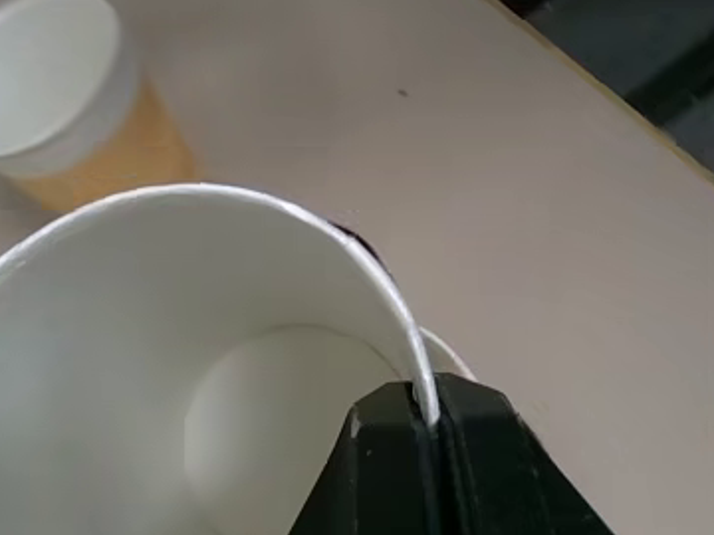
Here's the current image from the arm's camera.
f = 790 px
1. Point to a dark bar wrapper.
I can't tell, because I don't see any dark bar wrapper.
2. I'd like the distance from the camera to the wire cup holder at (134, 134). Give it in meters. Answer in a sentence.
I can't spot any wire cup holder.
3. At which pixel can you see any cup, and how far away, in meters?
(92, 484), 0.133 m
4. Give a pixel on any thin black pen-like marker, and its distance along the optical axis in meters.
I can't find the thin black pen-like marker in this picture.
